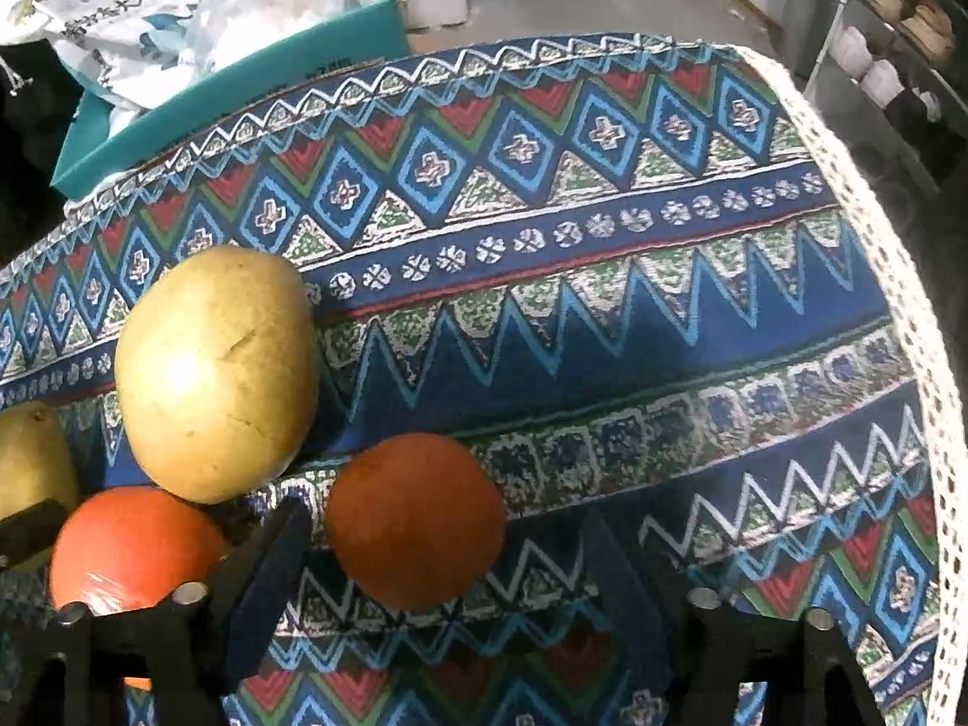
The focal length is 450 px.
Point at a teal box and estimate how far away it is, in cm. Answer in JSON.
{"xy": [372, 32], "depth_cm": 25.8}
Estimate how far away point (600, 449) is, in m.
0.129
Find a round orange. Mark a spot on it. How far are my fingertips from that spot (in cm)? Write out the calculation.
Where the fingertips would meet: at (446, 516), depth ≈ 12.9 cm
Round orange: at (415, 517), depth ≈ 9.8 cm
Ahead = object depth − fingertip depth = 9.8 − 12.9 = -3.1 cm
Right of the fingertips ≈ -0.7 cm
Down from the fingertips ≈ -0.8 cm
Straight-line distance = √(ahead² + right² + down²) = √((-3.1)² + (-0.7)² + (-0.8)²) = 3.3 cm
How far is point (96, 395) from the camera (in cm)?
16.7
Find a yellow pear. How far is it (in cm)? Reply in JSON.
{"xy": [215, 364], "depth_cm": 9.7}
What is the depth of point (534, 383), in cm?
13.9
